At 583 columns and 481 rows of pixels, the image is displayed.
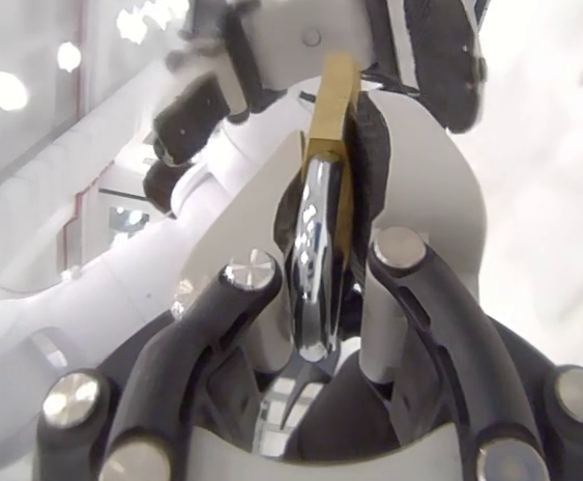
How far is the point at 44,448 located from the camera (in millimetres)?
76

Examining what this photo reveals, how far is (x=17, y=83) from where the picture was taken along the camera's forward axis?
5.091 metres

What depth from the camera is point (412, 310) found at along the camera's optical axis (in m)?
0.082

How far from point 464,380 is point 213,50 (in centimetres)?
17.2

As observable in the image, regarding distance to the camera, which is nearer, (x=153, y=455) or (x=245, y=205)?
(x=153, y=455)

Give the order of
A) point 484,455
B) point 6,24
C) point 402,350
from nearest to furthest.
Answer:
point 484,455 < point 402,350 < point 6,24

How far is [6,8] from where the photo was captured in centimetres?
461.7

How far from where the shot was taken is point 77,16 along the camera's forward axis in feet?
17.825

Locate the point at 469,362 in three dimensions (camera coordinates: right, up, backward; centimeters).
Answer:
(2.6, -1.7, -7.4)

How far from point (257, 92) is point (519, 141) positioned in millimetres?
245

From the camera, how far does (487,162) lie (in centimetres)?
42.5

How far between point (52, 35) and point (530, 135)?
6.002 m

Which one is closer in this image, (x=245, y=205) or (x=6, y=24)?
(x=245, y=205)

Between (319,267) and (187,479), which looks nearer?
(187,479)

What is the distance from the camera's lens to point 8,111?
5165mm

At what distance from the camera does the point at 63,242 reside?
20.193 ft

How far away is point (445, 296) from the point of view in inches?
3.22

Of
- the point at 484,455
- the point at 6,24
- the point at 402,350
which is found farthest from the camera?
the point at 6,24

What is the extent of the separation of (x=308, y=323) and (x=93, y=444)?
0.039m

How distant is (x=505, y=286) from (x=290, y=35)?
0.840ft

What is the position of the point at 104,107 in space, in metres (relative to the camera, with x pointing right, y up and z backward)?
(-2.282, 1.608, -6.080)

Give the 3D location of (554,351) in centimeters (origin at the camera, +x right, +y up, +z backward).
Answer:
(15.5, -6.6, -29.6)

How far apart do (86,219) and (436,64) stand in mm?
6529
